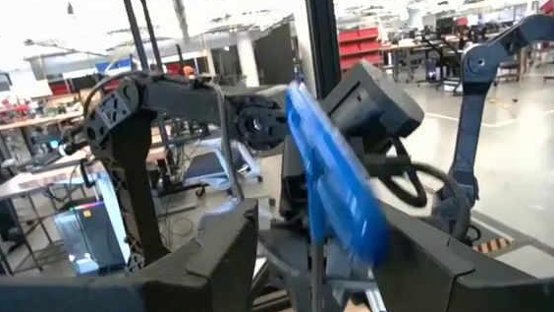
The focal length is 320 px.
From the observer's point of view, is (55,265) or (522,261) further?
(55,265)

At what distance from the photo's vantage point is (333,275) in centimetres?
20.4

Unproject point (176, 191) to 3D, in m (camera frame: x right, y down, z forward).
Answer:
(-1.048, 0.369, 3.351)

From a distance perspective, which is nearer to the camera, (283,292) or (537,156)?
(283,292)

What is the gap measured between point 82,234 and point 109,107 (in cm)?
218.6

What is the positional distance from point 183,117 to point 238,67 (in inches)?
137.79

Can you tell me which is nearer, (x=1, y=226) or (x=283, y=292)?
(x=283, y=292)

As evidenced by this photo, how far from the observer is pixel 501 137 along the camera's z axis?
333.2 cm

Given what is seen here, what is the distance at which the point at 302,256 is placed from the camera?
213 mm

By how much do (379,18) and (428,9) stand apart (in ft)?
2.010

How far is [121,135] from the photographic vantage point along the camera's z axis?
432 millimetres

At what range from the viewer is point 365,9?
12.019ft

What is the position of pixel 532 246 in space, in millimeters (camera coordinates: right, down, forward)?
(1431, 505, 1718)

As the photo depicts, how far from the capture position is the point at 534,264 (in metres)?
1.598

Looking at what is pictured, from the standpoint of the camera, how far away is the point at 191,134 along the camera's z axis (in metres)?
2.098

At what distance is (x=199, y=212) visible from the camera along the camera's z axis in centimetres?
298.0

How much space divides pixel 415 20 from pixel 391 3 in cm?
36.6
